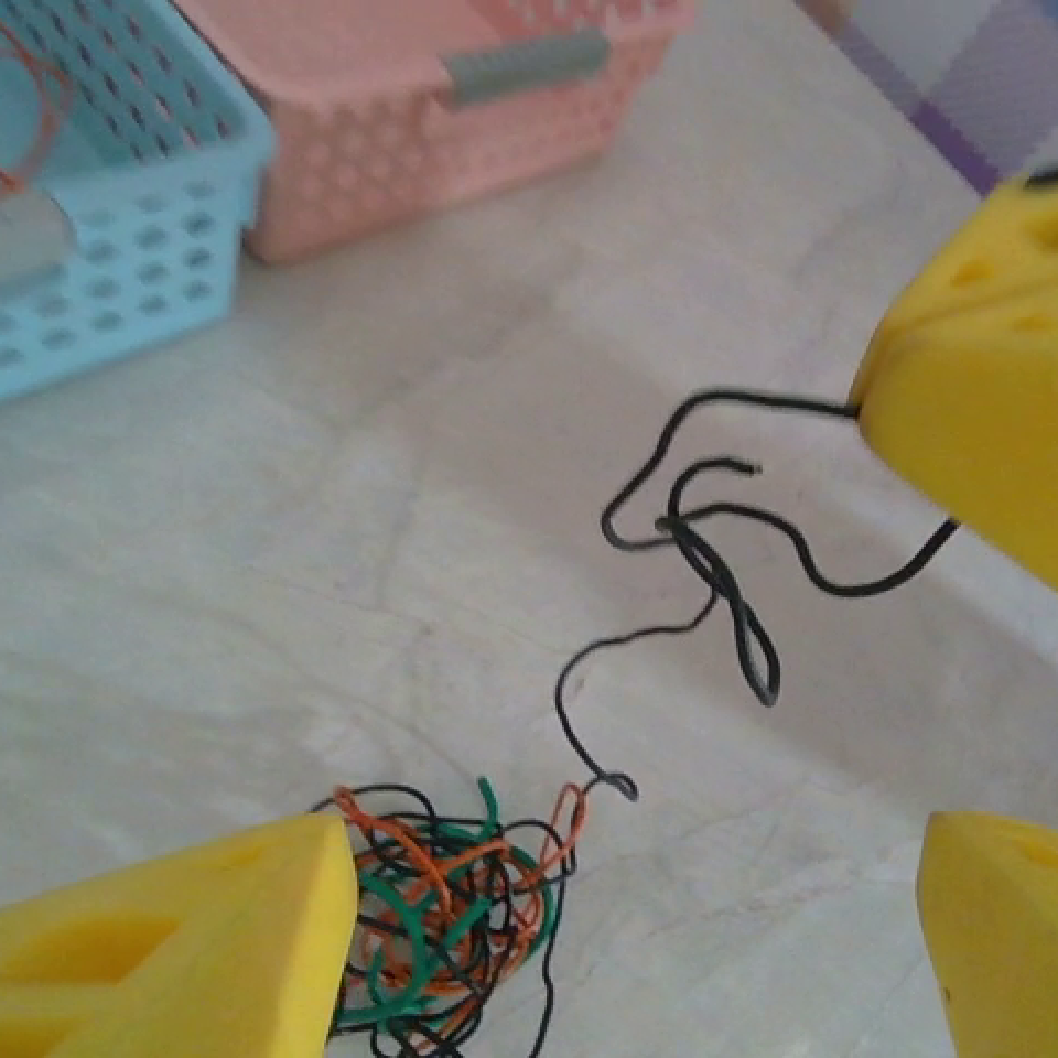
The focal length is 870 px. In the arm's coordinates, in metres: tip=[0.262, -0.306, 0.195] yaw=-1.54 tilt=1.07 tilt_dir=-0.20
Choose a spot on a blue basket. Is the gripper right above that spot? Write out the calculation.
Blue basket: at (164, 188)
Spot straight below the gripper: (397, 983)
Offset right in the image ~ -0.094 m
Offset up in the image ~ 0.175 m
Image right, in the arm's axes = (cos(yaw), sin(yaw)) = (cos(-1.54), sin(-1.54)) = (0.031, -1.000)
Image up, in the arm's axes = (-sin(yaw), cos(yaw)) = (1.000, 0.031)
Move = offset right * image right + offset up * image up = -0.094 * (0.031, -1.000) + 0.175 * (1.000, 0.031) = (0.172, 0.099) m
New position = tip + move = (0.262, -0.306) + (0.172, 0.099) = (0.434, -0.207) m
Distance to move = sqrt(0.172**2 + 0.099**2) = 0.198 m
Lined up (within 0.02 m)? 0.198 >= 0.02, so no
